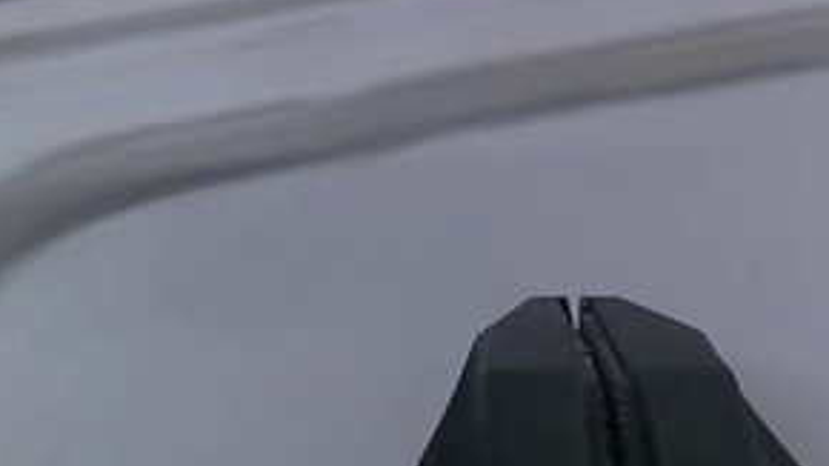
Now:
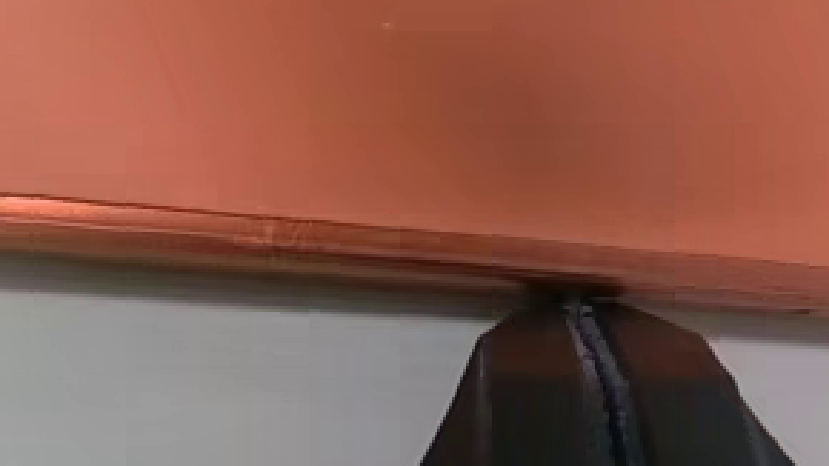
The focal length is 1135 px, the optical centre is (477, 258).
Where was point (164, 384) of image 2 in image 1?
out of view
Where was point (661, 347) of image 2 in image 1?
on the gripper
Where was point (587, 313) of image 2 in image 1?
on the gripper
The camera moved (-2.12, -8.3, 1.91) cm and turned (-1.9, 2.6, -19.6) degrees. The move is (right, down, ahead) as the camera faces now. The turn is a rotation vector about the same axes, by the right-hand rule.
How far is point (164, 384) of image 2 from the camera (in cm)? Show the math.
In image 1: out of view, so can't triangulate
Depth ≈ 9.5 cm
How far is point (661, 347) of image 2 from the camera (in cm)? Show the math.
In image 1: it moves with the camera, so can't triangulate
Depth ≈ 7.8 cm
